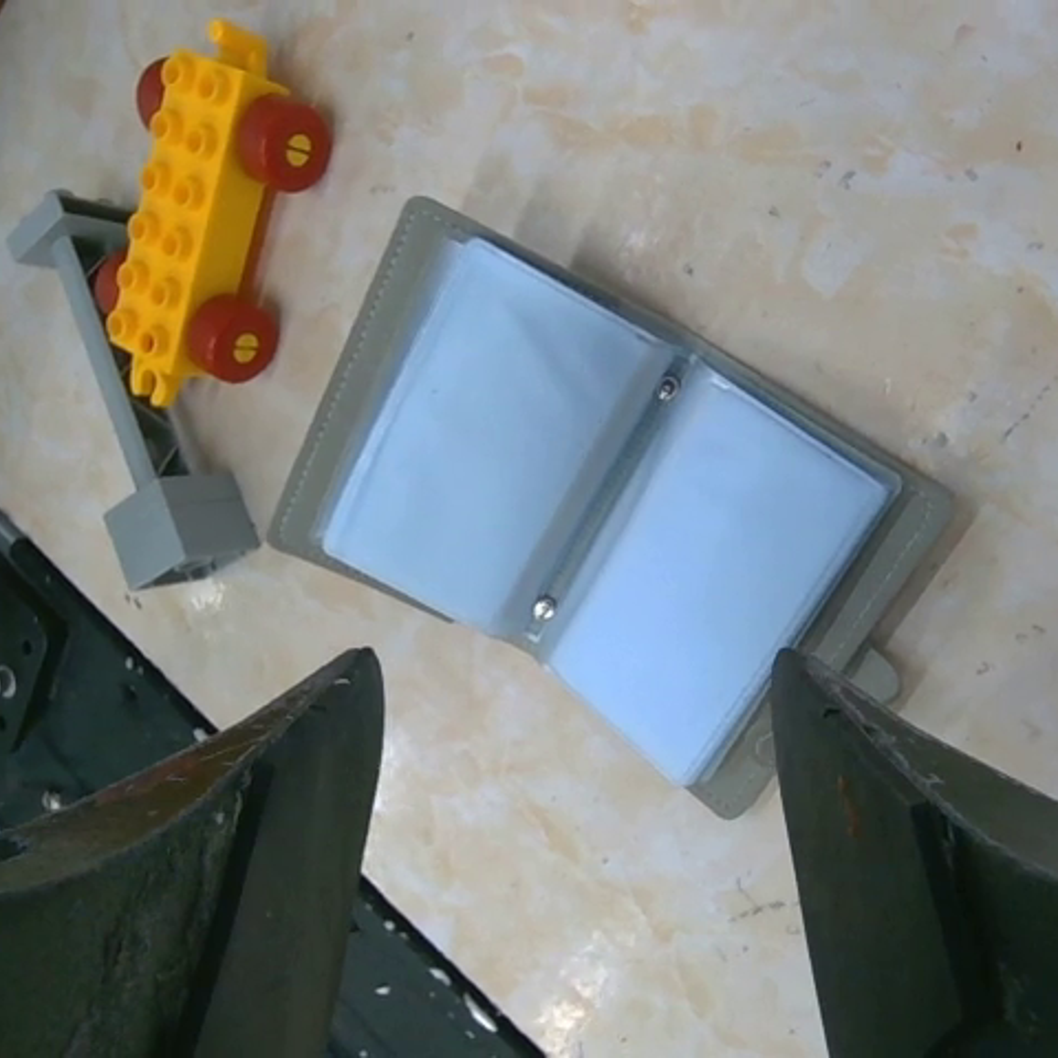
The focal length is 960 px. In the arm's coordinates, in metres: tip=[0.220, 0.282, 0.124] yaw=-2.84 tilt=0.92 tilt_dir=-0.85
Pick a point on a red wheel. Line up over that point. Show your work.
Red wheel: pixel (287, 142)
Where the gripper would land: (765, 600)
Offset right in the picture: about -0.150 m
Offset up in the picture: about 0.131 m
Picture right, in the arm's axes = (cos(yaw), sin(yaw)) = (cos(-2.84), sin(-2.84)) = (-0.955, -0.297)
Picture up, in the arm's axes = (-sin(yaw), cos(yaw)) = (0.297, -0.955)
Move = offset right * picture right + offset up * picture up = -0.150 * (-0.955, -0.297) + 0.131 * (0.297, -0.955) = (0.182, -0.081) m
Goal = tip + move = (0.220, 0.282) + (0.182, -0.081) = (0.402, 0.201) m
Distance to move = sqrt(0.182^2 + (-0.081)^2) = 0.199 m
Lined up already (within 0.02 m)? 0.199 >= 0.02, so no
